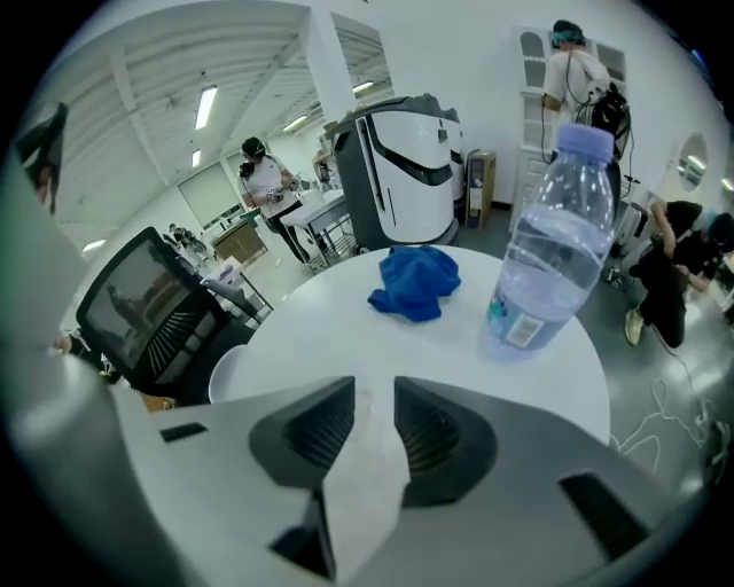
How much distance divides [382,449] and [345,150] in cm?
123.4

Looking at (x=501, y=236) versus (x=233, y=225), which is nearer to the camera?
(x=501, y=236)

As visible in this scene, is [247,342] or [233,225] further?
[233,225]

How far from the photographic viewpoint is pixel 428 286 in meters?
0.199

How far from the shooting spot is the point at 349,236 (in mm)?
2043

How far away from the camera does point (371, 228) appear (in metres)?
1.173

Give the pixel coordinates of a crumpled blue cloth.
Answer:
(416,282)

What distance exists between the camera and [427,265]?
0.201 m

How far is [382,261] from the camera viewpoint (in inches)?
10.82

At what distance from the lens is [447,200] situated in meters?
0.995

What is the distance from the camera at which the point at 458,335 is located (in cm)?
17.7

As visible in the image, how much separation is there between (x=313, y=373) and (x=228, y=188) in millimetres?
6623

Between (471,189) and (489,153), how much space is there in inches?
16.66

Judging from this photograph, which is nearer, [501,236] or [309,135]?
[501,236]

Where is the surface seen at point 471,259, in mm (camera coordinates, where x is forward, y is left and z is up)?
(240, -149, 49)

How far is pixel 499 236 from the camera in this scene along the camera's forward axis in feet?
4.197

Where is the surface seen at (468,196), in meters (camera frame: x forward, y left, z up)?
(1.234, -0.790, 0.796)

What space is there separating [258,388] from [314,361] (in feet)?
0.298
